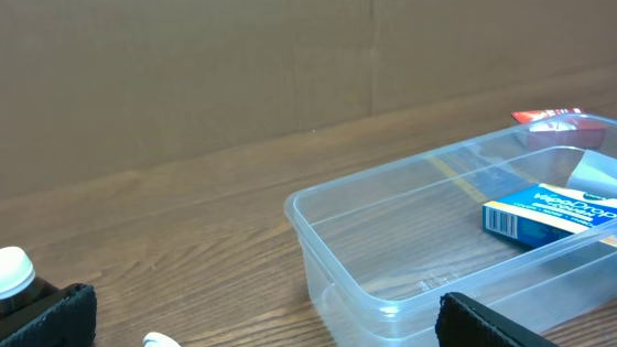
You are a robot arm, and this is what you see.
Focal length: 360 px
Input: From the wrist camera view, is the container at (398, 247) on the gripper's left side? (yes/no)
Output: no
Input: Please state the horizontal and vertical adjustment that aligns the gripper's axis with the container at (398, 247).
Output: 12.9 cm right and 14.2 cm down
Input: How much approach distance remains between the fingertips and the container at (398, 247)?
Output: 21.4 cm
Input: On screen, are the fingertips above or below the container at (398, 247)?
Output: below
